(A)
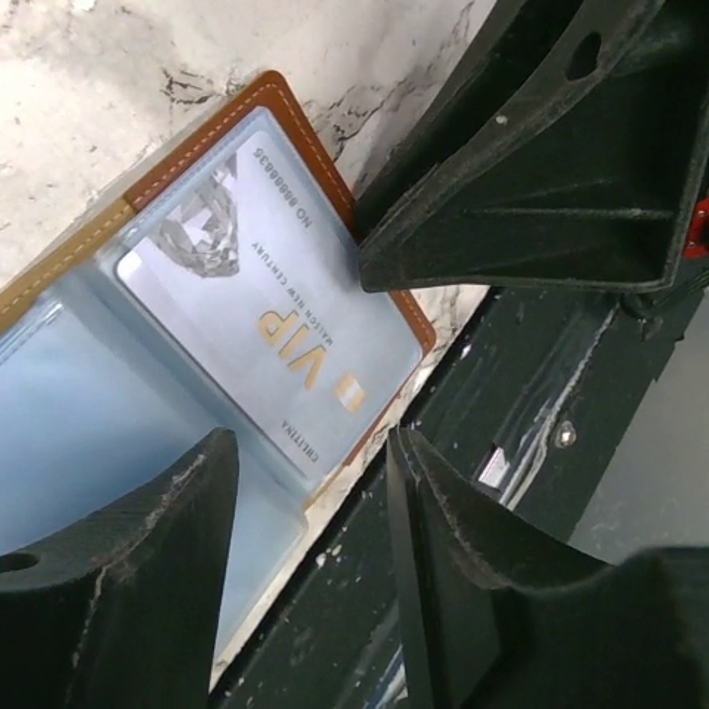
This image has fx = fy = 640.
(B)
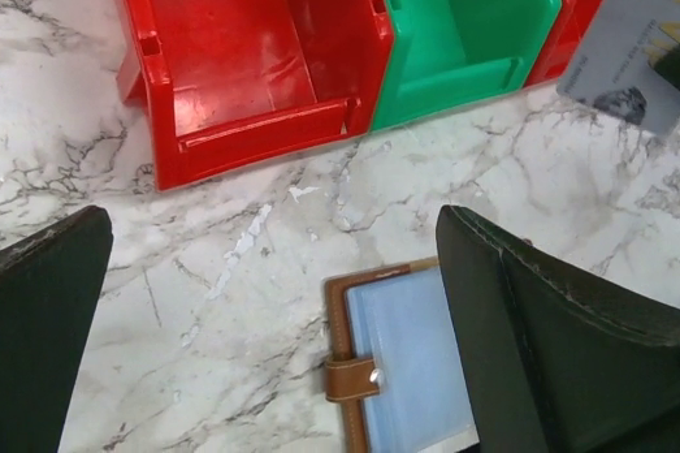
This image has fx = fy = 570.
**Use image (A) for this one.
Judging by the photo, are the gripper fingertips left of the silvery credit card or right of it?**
Right.

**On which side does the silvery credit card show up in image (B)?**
Right.

